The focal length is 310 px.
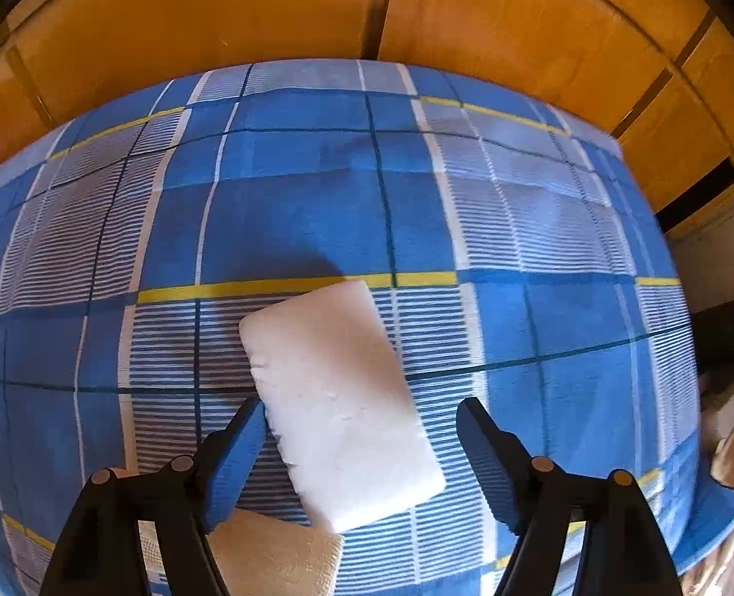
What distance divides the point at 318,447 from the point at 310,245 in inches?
4.76

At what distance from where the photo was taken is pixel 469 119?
10.03 inches

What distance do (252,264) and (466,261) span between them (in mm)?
134

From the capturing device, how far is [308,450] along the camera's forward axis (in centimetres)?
10.3

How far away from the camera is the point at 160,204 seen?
0.176 metres

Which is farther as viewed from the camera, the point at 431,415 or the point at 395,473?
the point at 431,415

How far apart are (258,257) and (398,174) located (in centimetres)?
11.8

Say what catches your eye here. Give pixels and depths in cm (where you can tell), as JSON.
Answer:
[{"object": "white foam block", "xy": [340, 408], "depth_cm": 10.9}, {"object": "beige folded cloth", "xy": [278, 568]}, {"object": "blue plaid cloth", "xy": [293, 216], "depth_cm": 19.0}]

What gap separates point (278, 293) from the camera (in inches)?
6.73

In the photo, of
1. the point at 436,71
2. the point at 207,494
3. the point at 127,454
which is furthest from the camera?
the point at 436,71

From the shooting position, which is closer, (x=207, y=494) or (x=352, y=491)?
(x=207, y=494)

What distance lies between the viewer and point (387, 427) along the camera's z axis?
0.109m

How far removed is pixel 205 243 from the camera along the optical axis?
17.4cm

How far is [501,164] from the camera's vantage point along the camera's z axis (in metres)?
0.240

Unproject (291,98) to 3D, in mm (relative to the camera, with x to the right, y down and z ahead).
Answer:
(-66, -177, 225)

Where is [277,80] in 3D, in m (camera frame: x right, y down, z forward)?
(-0.083, -0.209, 0.231)

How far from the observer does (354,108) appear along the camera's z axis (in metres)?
0.232

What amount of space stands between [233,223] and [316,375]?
0.123 metres
